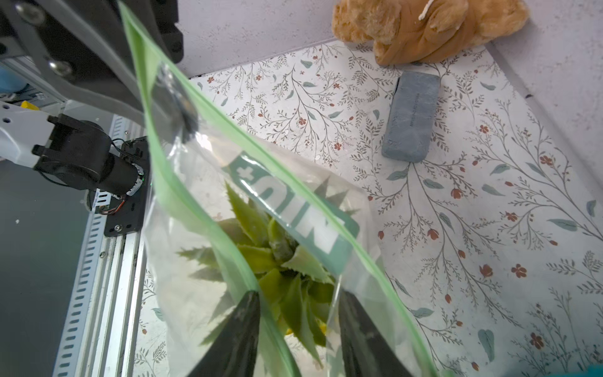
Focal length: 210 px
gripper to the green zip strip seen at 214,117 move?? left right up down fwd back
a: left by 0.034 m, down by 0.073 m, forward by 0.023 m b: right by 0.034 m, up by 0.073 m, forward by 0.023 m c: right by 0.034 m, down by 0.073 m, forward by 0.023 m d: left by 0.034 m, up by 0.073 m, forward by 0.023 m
d
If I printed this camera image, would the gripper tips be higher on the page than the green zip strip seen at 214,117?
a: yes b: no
b
